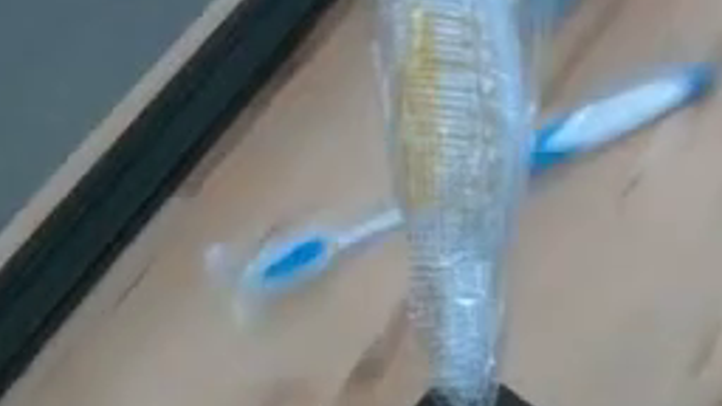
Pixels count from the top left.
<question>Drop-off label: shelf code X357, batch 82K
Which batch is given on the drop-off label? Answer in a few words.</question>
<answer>batch 82K</answer>
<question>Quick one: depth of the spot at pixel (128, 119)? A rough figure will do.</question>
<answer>approx. 34 cm</answer>
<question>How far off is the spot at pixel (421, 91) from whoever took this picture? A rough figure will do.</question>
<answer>approx. 11 cm</answer>
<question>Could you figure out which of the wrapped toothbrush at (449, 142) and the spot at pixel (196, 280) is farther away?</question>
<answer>the spot at pixel (196, 280)</answer>
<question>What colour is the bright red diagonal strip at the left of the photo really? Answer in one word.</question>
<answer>Black</answer>
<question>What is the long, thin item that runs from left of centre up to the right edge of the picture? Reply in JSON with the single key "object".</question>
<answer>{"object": "toothbrush"}</answer>
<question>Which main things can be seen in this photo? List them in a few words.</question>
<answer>toothbrush, clear ribbed plastic piece, tan surface, dark-edged grey area</answer>
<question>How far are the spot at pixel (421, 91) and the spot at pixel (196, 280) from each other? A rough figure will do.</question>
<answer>approx. 22 cm</answer>
